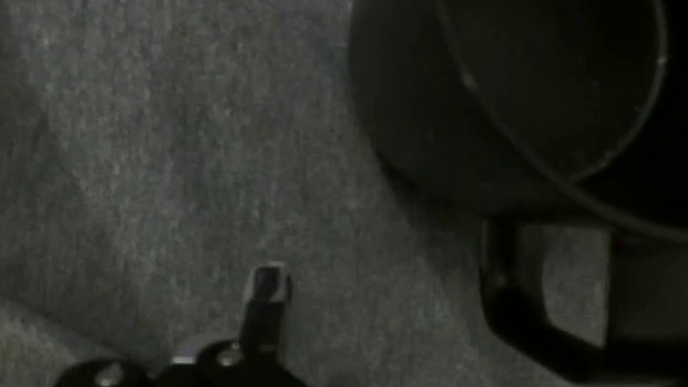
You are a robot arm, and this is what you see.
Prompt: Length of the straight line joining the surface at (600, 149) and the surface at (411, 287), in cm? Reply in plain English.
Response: The surface at (600, 149) and the surface at (411, 287) are 6.2 centimetres apart.

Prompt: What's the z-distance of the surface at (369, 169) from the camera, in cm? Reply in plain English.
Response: The distance from the camera to the surface at (369, 169) is 19.0 centimetres.

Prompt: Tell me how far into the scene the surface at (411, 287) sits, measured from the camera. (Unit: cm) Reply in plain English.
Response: The distance between the lens and the surface at (411, 287) is 19.1 centimetres.

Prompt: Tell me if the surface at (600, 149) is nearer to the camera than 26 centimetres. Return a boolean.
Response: True

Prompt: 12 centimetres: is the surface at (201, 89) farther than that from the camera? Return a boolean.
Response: True

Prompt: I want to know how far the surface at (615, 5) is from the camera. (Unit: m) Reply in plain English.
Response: The surface at (615, 5) is at a depth of 0.165 metres.

